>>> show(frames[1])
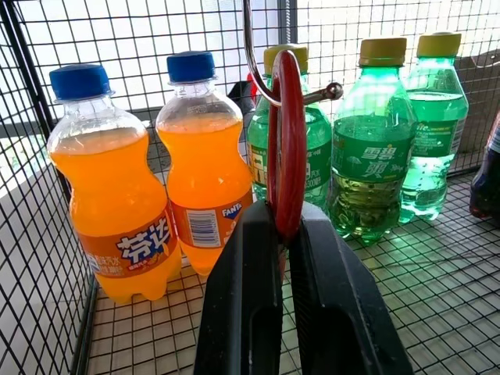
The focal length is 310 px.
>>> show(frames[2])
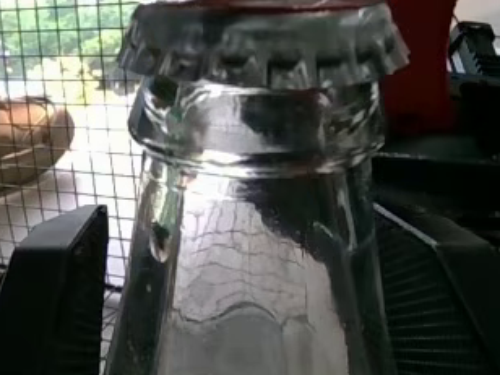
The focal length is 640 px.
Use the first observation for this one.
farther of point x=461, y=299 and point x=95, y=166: Point x=461, y=299.
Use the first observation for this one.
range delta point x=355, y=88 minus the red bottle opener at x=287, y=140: 17.8 cm.
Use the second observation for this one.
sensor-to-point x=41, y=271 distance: 7.6 cm.
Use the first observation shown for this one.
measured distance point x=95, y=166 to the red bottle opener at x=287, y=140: 15.5 cm.
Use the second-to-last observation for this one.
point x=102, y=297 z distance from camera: 24.1 cm.
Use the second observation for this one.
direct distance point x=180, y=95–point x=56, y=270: 2.7 cm.
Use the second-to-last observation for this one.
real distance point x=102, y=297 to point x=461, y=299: 26.8 cm.
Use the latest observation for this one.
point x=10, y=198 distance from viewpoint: 48.9 cm.
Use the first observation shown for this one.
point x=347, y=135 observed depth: 24.2 cm.
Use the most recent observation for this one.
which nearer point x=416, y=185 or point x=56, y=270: Point x=56, y=270.
